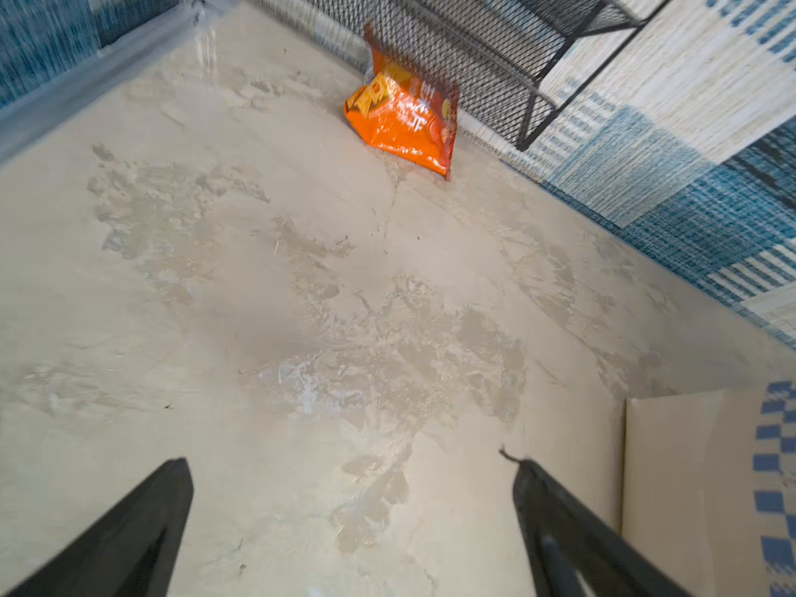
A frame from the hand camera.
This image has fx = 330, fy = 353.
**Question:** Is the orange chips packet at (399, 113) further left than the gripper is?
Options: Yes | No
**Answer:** No

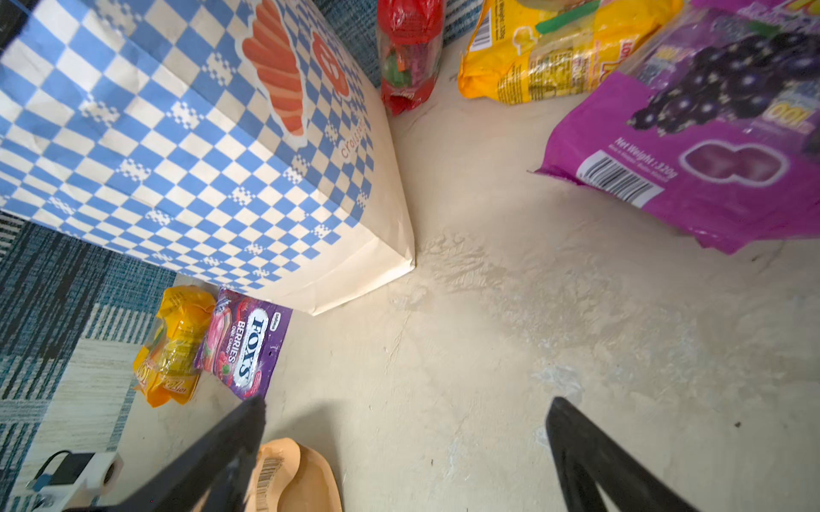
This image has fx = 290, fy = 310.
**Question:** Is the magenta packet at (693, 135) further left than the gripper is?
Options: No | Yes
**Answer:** No

